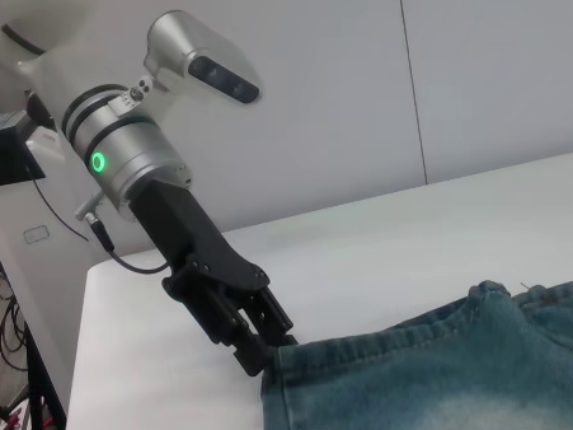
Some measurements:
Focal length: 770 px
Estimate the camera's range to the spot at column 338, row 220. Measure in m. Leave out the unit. 0.858
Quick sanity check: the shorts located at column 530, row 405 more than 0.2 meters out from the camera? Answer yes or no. Yes
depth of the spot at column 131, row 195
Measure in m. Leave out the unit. 0.532
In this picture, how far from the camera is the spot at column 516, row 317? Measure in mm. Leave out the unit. 499
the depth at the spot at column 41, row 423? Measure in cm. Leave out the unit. 112.4
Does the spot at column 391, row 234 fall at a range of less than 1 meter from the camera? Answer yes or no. Yes
